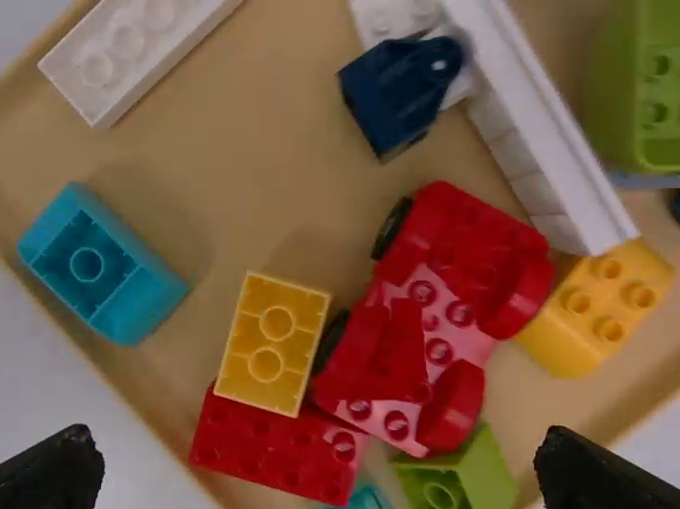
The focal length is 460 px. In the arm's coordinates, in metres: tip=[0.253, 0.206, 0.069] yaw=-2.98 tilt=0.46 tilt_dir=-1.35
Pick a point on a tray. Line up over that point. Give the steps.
Tray: at (270, 129)
Spot straight below the gripper: (321, 381)
Offset right in the image ~ -0.021 m
Offset up in the image ~ 0.099 m
Image right, in the arm's axes = (cos(yaw), sin(yaw)) = (cos(-2.98), sin(-2.98)) = (-0.987, -0.161)
Image up, in the arm's axes = (-sin(yaw), cos(yaw)) = (0.161, -0.987)
Move = offset right * image right + offset up * image up = -0.021 * (-0.987, -0.161) + 0.099 * (0.161, -0.987) = (0.037, -0.094) m
Target = tip + move = (0.253, 0.206) + (0.037, -0.094) = (0.290, 0.112) m
Distance to move = sqrt(0.037**2 + (-0.094)**2) = 0.101 m
Lined up to begin with (within 0.02 m)? 0.101 >= 0.02, so no
